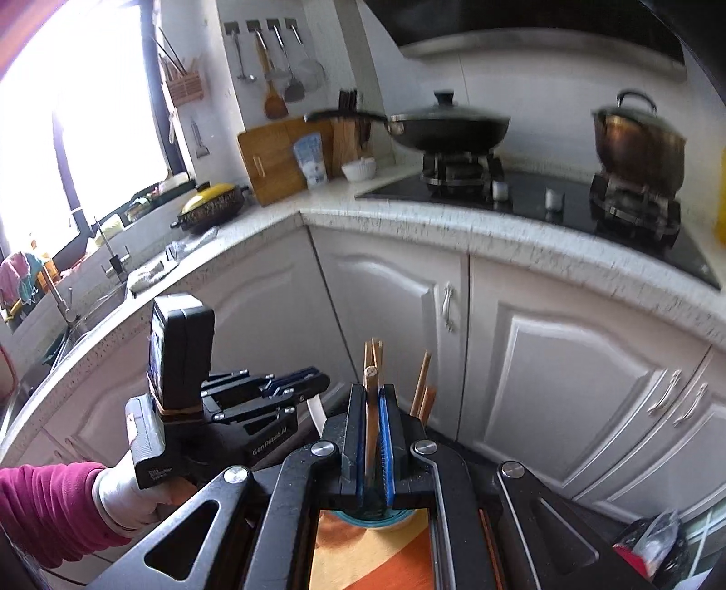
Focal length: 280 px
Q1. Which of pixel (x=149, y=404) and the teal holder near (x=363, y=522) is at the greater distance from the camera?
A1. teal holder near (x=363, y=522)

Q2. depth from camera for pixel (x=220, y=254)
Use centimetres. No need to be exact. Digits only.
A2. 54

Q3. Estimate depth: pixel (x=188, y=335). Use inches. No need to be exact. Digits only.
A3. 5

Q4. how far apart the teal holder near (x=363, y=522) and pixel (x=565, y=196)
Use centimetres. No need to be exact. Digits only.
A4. 65

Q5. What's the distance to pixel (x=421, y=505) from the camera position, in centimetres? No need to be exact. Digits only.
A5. 7

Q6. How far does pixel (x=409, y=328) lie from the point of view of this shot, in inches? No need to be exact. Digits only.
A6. 26

